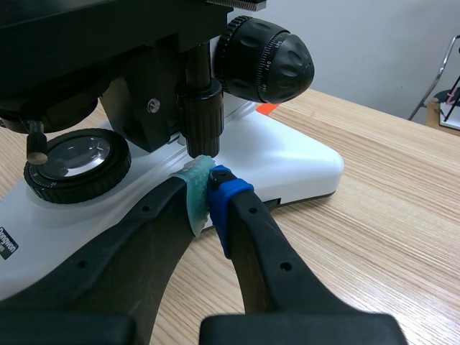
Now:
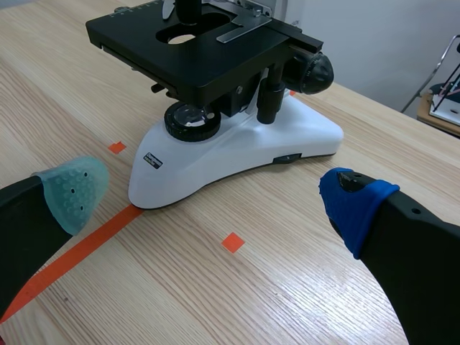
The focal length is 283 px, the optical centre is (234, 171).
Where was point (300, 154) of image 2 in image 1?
[279, 200]
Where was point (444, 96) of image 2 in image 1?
[454, 103]
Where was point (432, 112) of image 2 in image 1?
[443, 122]
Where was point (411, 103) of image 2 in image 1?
[415, 115]
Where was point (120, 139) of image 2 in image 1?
hidden
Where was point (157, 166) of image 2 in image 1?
[8, 253]
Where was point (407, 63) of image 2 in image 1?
[405, 73]
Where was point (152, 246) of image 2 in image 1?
out of view
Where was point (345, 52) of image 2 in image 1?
[335, 68]
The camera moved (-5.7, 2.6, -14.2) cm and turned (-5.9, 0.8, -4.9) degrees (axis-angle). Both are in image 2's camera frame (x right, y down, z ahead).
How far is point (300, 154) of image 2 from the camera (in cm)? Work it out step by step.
Match in image 1: (279, 200)
Lens distortion: small
Without the rotation = (279, 200) rotated by (5.9, -0.8, 4.9) degrees = (273, 174)
Disparity in x = 273 - 300 = -27 px
Pixels from centre = 273 - 234 = 39 px
Depth = (focal length * move right - pixels from centre * move ahead) / disparity = (283 * (-5.7) - 39 * (-14.2)) / (-27) = (-1613.1 - (-553.8)) / (-27) = -1059.3 / (-27) = 39.2 cm
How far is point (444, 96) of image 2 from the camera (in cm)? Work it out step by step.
Match in image 1: (454, 103)
Lens distortion: too large to triangulate
Depth by eye ~ 99.1 cm
